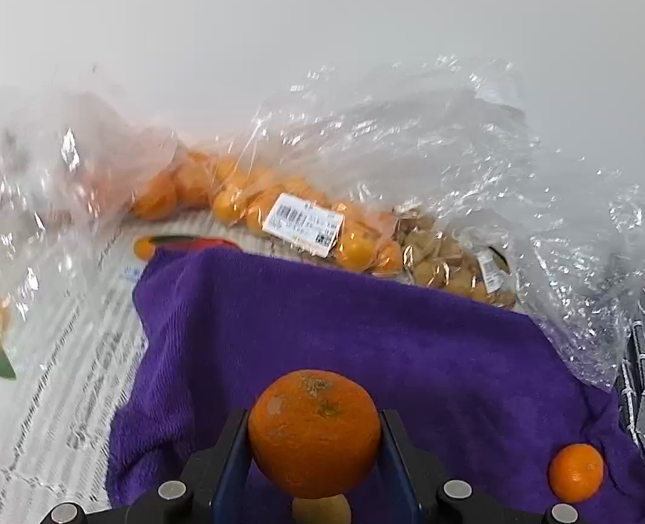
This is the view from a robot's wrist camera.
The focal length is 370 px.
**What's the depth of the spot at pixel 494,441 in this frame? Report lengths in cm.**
19.6 centimeters

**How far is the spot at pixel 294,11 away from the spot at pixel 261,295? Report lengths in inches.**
10.3 inches

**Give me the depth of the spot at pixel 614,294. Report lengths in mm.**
266 millimeters

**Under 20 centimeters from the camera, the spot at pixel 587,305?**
No

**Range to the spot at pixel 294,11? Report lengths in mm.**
284 millimeters

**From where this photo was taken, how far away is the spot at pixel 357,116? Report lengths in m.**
0.326 meters

